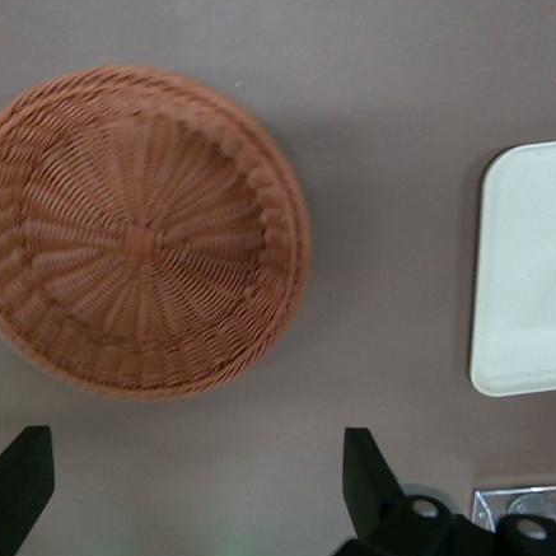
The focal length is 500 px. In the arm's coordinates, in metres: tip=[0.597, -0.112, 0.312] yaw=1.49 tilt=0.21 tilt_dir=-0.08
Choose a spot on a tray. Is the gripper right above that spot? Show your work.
Tray: at (541, 271)
Spot straight below the gripper: (221, 213)
Offset right in the image ≈ 0.310 m
Offset up in the image ≈ -0.067 m
Image right, in the arm's axes = (cos(yaw), sin(yaw)) = (cos(1.49), sin(1.49)) = (0.081, 0.997)
Image up, in the arm's axes = (-sin(yaw), cos(yaw)) = (-0.997, 0.081)
Move = offset right · image right + offset up · image up = 0.310 · (0.081, 0.997) + (-0.067) · (-0.997, 0.081) = (0.092, 0.304) m
New position = tip + move = (0.597, -0.112) + (0.092, 0.304) = (0.689, 0.192) m
Distance to move = √(0.092² + 0.304²) = 0.318 m
Lined up (within 0.02 m)? 0.318 ≥ 0.02, so no
